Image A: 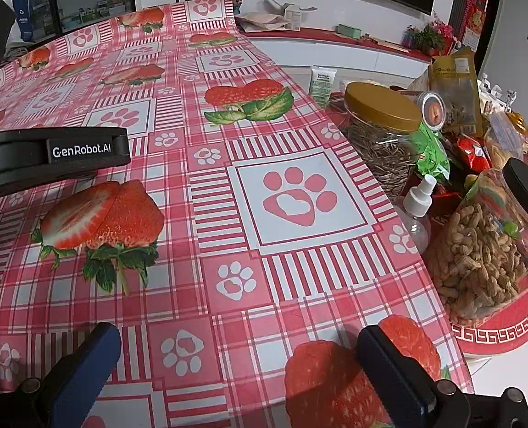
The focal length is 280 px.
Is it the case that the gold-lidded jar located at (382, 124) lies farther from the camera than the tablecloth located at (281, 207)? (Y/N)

Y.

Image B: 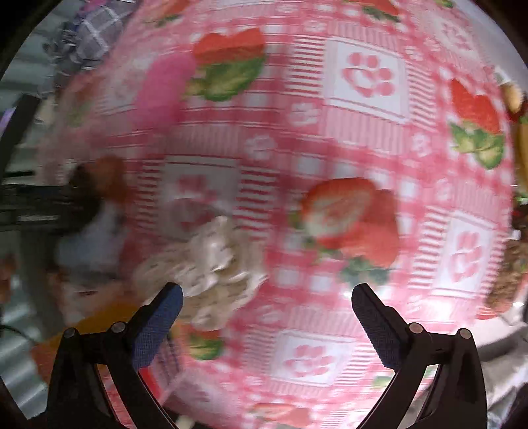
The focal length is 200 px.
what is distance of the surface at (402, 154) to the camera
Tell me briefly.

It's roughly 12.0cm from the lens.

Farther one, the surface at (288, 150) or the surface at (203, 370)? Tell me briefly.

The surface at (203, 370) is the farther one.

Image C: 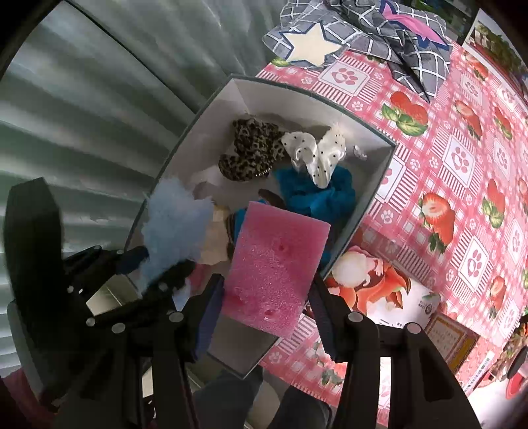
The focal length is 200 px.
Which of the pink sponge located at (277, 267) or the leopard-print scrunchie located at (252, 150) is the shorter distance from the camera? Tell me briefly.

That's the pink sponge.

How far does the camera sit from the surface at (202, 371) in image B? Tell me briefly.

The camera is 18.9cm from the surface at (202, 371) in image B.

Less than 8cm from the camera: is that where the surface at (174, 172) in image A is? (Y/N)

N.

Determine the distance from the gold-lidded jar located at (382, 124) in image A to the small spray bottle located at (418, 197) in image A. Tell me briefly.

approx 9.3cm

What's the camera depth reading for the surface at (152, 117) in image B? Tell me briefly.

Roughly 15.2cm.

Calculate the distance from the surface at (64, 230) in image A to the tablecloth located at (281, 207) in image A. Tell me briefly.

My estimate is 12.9cm.

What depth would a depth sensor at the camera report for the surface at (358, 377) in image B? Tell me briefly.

The depth is 15.3cm.

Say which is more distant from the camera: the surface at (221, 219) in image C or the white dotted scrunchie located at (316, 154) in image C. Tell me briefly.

The surface at (221, 219) in image C sits farther back.

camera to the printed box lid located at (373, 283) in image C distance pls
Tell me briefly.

That's 18.0cm.

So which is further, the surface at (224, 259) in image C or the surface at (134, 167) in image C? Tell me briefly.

The surface at (134, 167) in image C, it's more distant.

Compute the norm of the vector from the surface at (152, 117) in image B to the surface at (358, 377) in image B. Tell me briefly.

The distance is about 33.5cm.

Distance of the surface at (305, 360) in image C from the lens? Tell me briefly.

About 24.7cm from the camera.

